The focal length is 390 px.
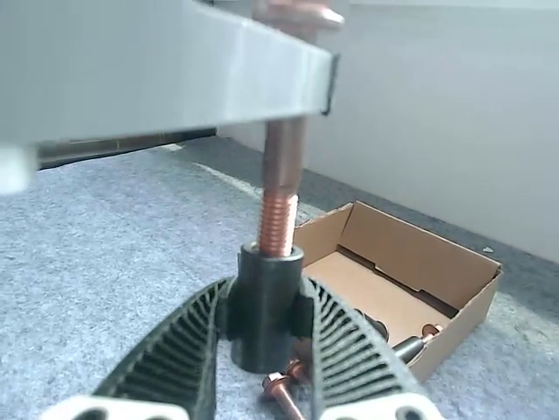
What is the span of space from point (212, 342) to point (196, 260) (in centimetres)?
30.9

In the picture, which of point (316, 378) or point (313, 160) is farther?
point (313, 160)

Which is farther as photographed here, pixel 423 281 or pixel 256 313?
pixel 423 281

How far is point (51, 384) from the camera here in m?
0.257

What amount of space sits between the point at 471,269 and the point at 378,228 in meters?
0.091

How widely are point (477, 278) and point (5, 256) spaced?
433mm

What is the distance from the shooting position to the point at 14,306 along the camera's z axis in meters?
0.322

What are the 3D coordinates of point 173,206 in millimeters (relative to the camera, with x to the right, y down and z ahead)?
(-148, -5, 501)

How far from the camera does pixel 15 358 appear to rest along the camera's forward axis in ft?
0.901

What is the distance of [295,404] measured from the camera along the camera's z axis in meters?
0.243

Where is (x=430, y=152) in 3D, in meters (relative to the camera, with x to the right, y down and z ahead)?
(0.173, -0.071, 0.485)

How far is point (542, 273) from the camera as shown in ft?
1.314

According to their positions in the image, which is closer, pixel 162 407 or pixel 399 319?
pixel 162 407

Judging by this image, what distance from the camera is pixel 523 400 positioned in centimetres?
26.3

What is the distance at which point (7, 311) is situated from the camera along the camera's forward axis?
31.7cm

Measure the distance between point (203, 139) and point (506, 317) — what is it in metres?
0.596

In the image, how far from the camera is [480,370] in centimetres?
28.5
